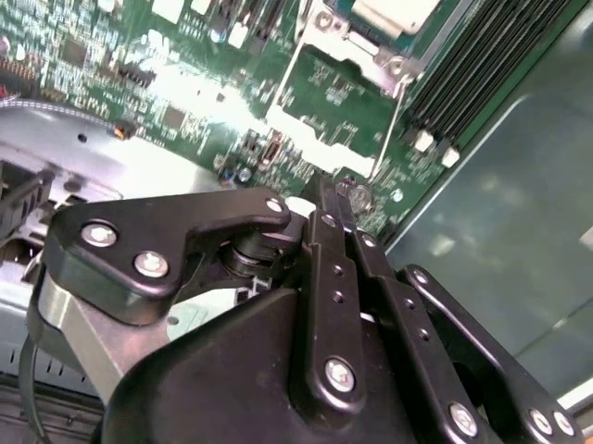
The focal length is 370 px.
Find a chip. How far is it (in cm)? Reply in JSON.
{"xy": [72, 51], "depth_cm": 19.2}
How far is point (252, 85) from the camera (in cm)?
20.4
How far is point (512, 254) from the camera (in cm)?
16.6
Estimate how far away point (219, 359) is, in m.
0.062
